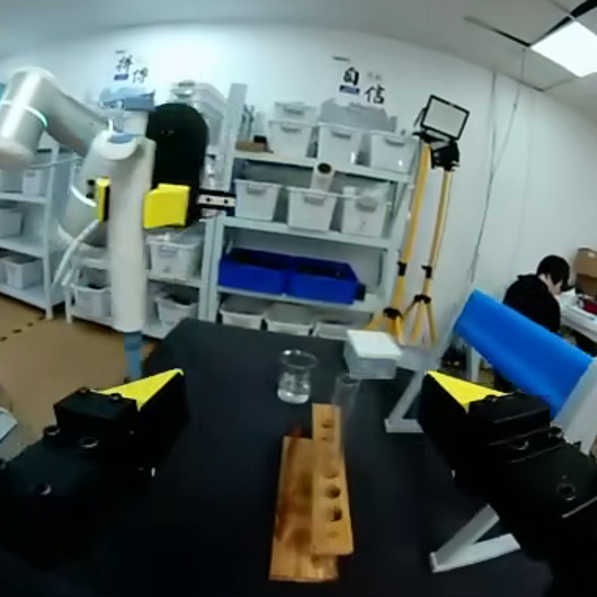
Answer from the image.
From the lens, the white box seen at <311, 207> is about 1.9 m away.
